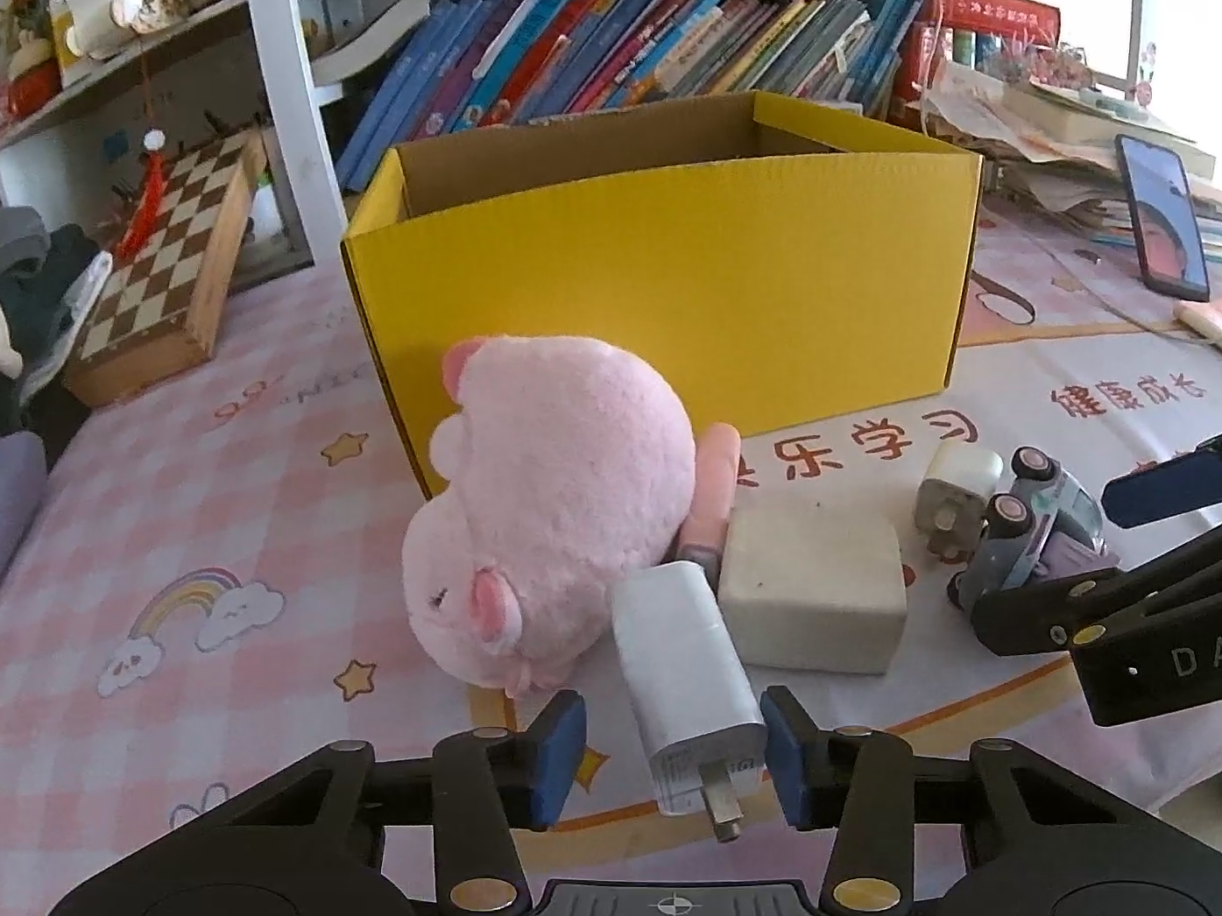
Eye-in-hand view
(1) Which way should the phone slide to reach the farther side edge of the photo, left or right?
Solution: Left
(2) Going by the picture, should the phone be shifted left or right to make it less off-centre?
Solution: Left
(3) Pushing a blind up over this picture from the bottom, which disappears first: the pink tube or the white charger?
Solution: The white charger
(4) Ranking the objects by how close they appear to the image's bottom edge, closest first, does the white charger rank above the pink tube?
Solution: Yes
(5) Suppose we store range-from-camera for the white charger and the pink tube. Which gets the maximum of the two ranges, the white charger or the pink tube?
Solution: The pink tube
